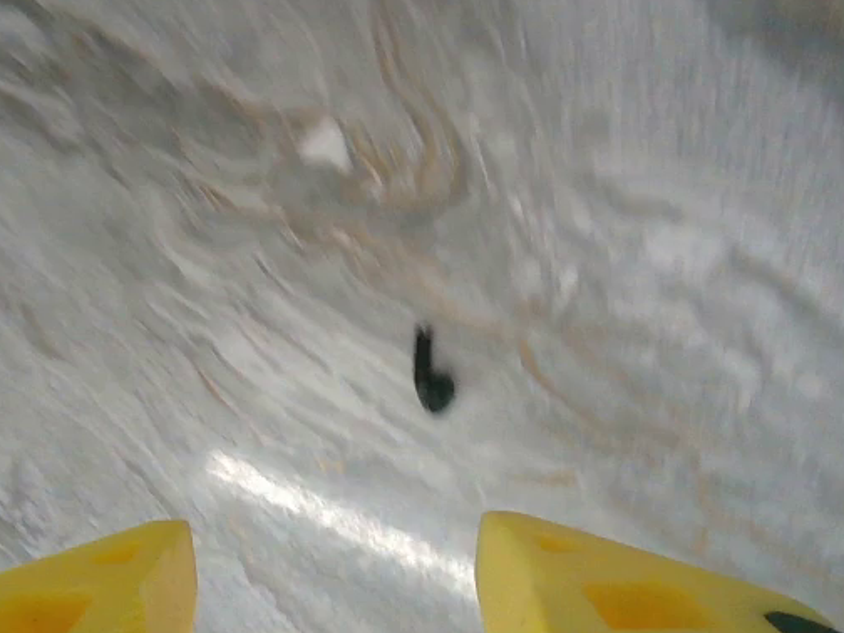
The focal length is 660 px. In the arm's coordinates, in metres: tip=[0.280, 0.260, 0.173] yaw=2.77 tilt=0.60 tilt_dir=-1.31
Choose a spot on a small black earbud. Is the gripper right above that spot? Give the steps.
Small black earbud: at (436, 387)
Going straight down, the gripper lands at: (494, 402)
Gap right in the picture ≈ -0.022 m
Gap up in the picture ≈ 0.004 m
Picture right, in the arm's axes = (cos(yaw), sin(yaw)) = (cos(2.77), sin(2.77)) = (-0.932, 0.363)
Picture up, in the arm's axes = (-sin(yaw), cos(yaw)) = (-0.363, -0.932)
Move = gap right × picture right + gap up × picture up = -0.022 × (-0.932, 0.363) + 0.004 × (-0.363, -0.932) = (0.019, -0.012) m
Target = tip + move = (0.280, 0.260) + (0.019, -0.012) = (0.299, 0.248) m
Distance to move = √(0.019² + (-0.012)²) = 0.022 m
Lined up (within 0.02 m)? 0.022 ≥ 0.02, so no
